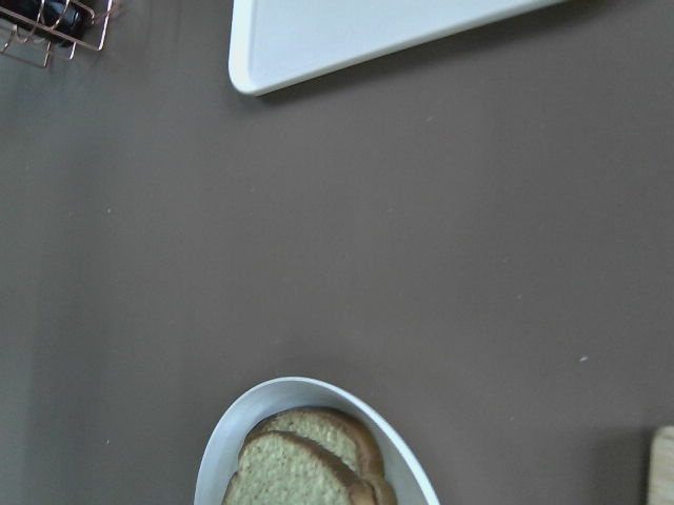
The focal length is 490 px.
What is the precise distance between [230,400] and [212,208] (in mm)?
155

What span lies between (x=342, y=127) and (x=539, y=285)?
16.3 cm

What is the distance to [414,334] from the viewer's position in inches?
10.87

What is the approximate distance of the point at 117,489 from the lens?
457 mm

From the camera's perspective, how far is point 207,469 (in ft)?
1.11

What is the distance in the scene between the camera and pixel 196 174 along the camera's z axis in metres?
0.43

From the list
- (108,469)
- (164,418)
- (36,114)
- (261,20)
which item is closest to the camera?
(261,20)

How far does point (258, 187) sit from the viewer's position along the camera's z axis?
0.37 m

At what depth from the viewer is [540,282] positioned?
0.23 m

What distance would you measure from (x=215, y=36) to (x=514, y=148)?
300 millimetres

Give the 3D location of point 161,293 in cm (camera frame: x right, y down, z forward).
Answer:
(-16.0, 3.8, 44.2)

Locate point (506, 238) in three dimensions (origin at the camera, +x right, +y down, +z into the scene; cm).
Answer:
(8.5, -0.6, 24.8)

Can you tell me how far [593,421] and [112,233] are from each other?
0.47m

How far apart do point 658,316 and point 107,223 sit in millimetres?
499

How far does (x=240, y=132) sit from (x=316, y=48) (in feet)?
0.30

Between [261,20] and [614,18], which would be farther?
[261,20]

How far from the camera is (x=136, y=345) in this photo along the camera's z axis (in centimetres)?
46.1

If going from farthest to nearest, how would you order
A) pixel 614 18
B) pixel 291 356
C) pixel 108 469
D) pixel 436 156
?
1. pixel 108 469
2. pixel 291 356
3. pixel 436 156
4. pixel 614 18

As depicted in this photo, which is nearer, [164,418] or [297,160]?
[297,160]

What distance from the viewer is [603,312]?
217mm

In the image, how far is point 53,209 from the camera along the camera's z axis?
24.33 inches

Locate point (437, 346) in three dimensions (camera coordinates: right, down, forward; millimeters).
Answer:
(54, 52, 266)

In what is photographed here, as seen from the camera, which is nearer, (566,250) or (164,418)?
(566,250)
